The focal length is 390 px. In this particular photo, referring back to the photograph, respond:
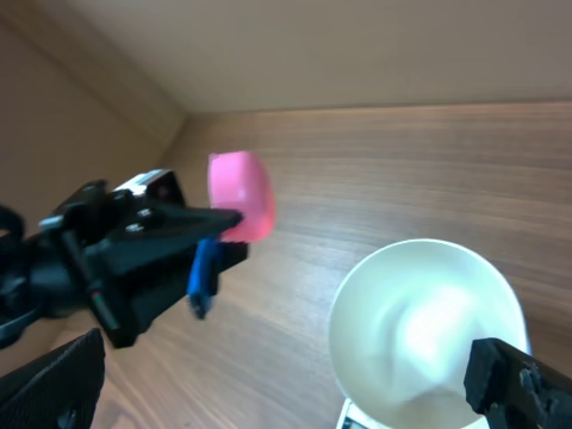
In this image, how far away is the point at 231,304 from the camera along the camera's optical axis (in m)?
0.60

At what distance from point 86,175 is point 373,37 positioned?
2.166ft

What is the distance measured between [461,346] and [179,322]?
45.6 cm

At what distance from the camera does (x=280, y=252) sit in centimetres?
59.8

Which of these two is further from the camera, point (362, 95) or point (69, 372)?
point (362, 95)

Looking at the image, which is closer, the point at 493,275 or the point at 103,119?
the point at 493,275

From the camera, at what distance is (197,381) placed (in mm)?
570

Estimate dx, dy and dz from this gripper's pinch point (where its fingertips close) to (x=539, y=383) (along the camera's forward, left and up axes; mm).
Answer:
(-23, -47, 3)

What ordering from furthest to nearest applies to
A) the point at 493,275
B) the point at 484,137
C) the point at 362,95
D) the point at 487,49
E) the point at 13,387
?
the point at 362,95
the point at 484,137
the point at 487,49
the point at 493,275
the point at 13,387

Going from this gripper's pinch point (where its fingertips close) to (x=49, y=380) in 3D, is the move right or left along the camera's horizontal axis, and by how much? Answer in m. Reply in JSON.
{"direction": "left", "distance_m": 0.047}

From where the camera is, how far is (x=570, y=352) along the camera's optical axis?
0.34 meters

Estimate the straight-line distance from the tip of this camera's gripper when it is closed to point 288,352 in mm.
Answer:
436

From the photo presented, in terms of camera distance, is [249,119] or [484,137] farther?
[249,119]

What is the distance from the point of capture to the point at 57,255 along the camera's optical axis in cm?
22.6

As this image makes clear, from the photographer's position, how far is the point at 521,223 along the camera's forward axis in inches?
16.43

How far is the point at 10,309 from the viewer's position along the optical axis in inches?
9.44

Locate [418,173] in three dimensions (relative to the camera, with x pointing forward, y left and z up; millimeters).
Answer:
(523, -181, 56)

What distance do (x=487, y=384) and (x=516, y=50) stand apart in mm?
459

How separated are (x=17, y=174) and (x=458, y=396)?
82.5 centimetres

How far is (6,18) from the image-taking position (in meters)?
0.71

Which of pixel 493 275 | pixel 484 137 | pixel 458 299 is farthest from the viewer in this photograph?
pixel 484 137

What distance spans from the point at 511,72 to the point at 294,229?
0.35m

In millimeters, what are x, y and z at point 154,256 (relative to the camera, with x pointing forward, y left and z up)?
(231, 78, -25)

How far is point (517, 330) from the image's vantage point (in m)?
0.29

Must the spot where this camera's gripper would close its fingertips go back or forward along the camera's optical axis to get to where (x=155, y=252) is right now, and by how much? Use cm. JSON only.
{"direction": "forward", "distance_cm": 13.5}

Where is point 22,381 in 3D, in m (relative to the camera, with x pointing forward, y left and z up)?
(0.068, 0.046, -0.029)

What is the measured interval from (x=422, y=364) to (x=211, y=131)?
2.269ft
